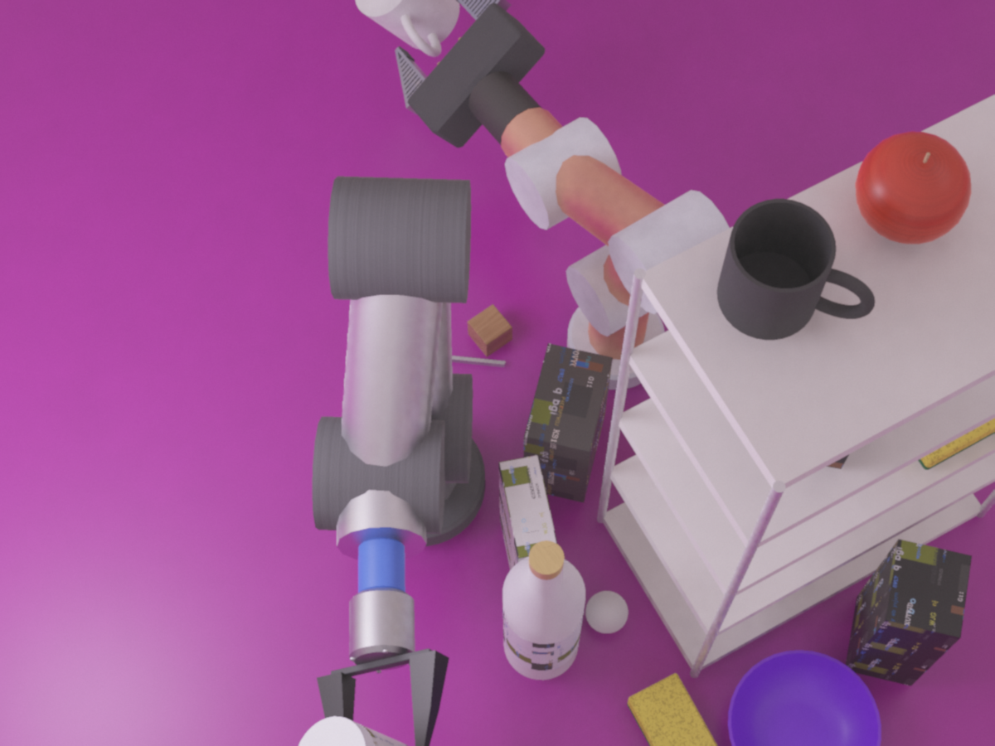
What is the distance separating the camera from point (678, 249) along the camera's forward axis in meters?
1.435

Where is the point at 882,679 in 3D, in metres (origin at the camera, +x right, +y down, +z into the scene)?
(0.388, 0.309, 1.646)

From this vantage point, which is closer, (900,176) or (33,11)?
(900,176)

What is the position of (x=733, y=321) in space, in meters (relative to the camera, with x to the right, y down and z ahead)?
(0.168, -0.037, 1.164)

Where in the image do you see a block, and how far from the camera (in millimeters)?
(489,330), 1765 millimeters

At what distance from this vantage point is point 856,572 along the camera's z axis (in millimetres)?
1675

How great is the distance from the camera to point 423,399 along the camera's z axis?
56.98 inches

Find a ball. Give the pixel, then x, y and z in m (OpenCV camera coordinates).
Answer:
(606, 612), at (0.109, 0.239, 1.633)

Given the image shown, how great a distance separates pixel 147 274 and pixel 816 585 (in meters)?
0.807

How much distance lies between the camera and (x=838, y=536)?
4.610 feet

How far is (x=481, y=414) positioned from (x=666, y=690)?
35.8 centimetres

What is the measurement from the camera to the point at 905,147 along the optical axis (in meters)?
1.144

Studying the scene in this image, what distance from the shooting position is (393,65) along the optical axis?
1940 millimetres

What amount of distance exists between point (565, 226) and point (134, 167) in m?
0.504

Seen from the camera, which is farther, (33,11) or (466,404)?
(33,11)

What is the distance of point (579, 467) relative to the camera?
1.627 metres

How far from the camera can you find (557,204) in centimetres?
158.8

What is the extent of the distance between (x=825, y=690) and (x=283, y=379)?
2.162 feet

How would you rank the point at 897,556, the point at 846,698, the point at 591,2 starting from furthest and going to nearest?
the point at 591,2, the point at 846,698, the point at 897,556
